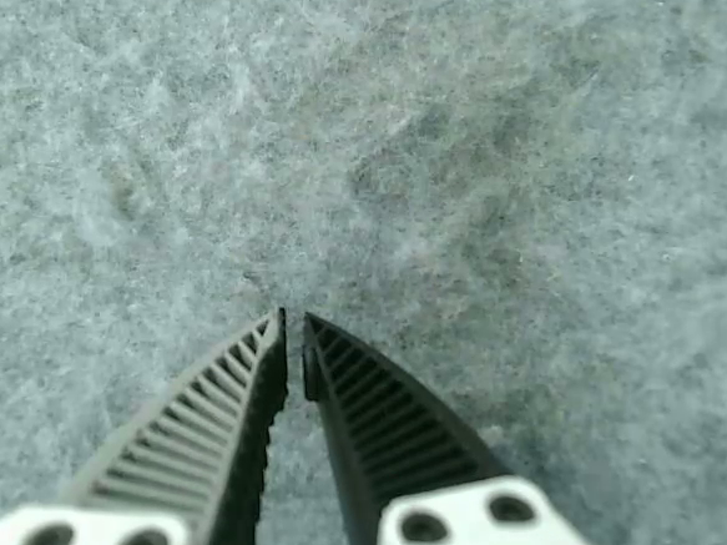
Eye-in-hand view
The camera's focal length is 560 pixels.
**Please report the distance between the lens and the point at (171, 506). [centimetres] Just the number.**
7.8

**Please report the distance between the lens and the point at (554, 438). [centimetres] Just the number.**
13.9

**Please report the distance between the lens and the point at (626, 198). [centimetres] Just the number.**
15.2

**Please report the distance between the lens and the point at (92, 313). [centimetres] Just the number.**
14.3

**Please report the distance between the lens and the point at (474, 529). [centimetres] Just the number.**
7.2

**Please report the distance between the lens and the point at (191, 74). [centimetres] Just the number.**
15.6

